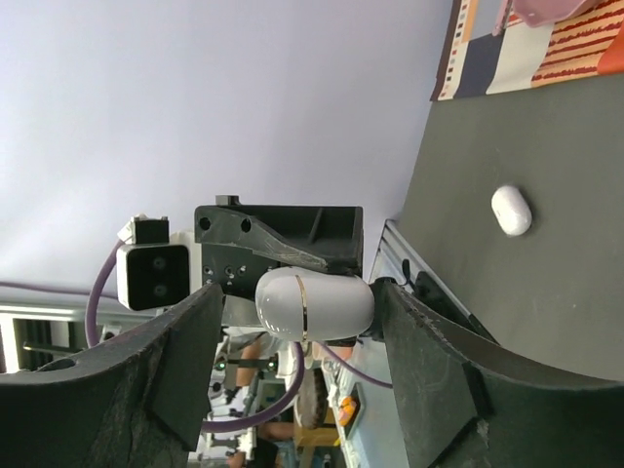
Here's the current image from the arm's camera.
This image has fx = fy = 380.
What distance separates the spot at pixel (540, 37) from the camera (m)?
About 0.458 metres.
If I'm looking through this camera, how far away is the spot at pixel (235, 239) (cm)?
About 21.5 centimetres.
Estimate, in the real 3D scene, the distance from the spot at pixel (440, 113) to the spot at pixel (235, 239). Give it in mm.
About 584 millimetres.
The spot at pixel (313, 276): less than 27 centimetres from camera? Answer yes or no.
Yes.
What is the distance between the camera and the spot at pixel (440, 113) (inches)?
About 26.8 inches.
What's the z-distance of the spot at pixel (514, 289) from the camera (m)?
About 0.466 metres.
